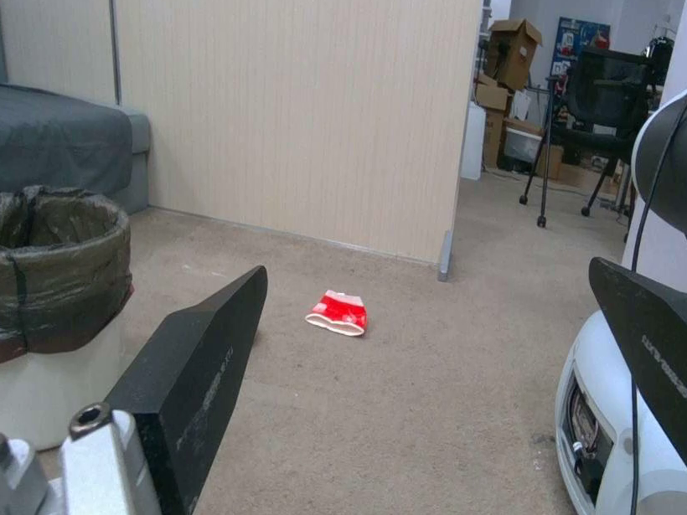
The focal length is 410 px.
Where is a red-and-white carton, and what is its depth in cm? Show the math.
Pixel: (337, 313)
Endpoints: (314, 305), (368, 320)
Span in the image = √((368 − 314)² + (320 − 305)²) = 56 px
Physical span ≈ 15.1 cm
Depth = focal length × physical span / span in the image = 410 × 15.1 / 56 = 110.6 cm
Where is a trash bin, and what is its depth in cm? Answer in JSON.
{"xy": [50, 296], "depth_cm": 57.5}
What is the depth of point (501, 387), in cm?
100.2
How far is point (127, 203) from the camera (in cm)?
150.1
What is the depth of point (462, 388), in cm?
96.6
